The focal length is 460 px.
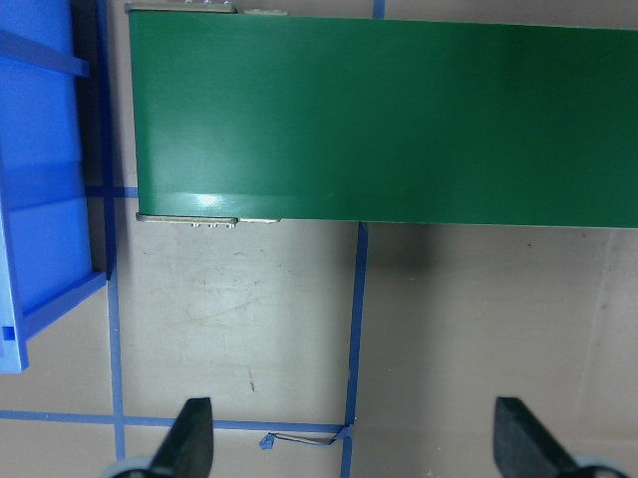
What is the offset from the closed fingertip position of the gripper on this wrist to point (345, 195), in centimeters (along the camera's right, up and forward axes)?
(0.6, 9.3, 20.3)

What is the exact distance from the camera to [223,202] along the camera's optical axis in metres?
0.363

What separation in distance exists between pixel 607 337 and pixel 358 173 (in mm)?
319

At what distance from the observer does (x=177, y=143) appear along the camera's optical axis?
35.5cm

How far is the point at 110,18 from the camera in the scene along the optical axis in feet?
1.307

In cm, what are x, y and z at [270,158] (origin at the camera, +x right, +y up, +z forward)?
(-3.9, 6.4, 35.8)

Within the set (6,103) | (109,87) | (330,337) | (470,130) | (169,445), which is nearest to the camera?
(169,445)

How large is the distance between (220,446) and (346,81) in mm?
387

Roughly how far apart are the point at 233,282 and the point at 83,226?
146 millimetres

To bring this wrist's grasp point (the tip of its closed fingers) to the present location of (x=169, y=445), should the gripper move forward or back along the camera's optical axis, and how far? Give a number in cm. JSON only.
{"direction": "back", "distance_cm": 4.4}

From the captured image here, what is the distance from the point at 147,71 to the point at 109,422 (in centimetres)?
35.6

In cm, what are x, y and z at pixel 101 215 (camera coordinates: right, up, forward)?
(-20.7, 2.4, 43.5)

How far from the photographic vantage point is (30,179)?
0.339 metres

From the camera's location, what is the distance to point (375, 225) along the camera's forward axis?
44.0 centimetres

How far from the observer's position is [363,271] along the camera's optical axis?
0.450 metres

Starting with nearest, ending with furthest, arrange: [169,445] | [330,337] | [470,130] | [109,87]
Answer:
[169,445], [470,130], [109,87], [330,337]

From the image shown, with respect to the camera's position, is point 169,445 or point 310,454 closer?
point 169,445

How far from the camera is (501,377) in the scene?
0.475 metres

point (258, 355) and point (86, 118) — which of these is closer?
point (86, 118)

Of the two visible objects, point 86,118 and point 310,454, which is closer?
point 86,118

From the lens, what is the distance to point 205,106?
0.350 m

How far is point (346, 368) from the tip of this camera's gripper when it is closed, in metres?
0.319

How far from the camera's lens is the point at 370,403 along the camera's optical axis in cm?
47.9

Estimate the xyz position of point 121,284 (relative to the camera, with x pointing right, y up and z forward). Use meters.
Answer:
(-0.195, -0.042, 0.450)

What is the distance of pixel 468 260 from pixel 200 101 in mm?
282

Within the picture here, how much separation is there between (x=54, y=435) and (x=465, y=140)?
49.8 centimetres

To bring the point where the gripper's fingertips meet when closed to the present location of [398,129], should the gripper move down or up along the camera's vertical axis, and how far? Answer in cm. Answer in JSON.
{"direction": "up", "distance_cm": 14.3}
